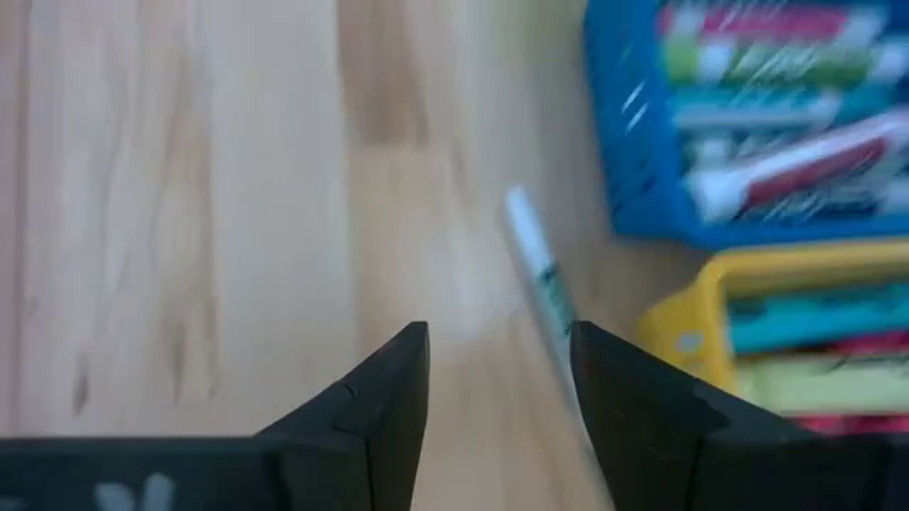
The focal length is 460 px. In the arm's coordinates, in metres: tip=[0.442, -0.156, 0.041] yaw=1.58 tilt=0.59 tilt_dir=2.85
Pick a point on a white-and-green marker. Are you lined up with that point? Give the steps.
White-and-green marker: at (537, 277)
Spot straight below the gripper: (459, 342)
Gap right in the picture ≈ 0.028 m
Gap up in the picture ≈ 0.023 m
Picture right, in the arm's axes = (cos(yaw), sin(yaw)) = (cos(1.58), sin(1.58)) = (-0.009, 1.000)
Picture up, in the arm's axes = (-sin(yaw), cos(yaw)) = (-1.000, -0.009)
Move = gap right · picture right + gap up · picture up = 0.028 · (-0.009, 1.000) + 0.023 · (-1.000, -0.009) = (-0.023, 0.028) m
New position = tip + move = (0.442, -0.156) + (-0.023, 0.028) = (0.419, -0.128) m
Distance to move = √((-0.023)² + 0.028²) = 0.036 m
Lined up (within 0.02 m)? 0.036 ≥ 0.02, so no
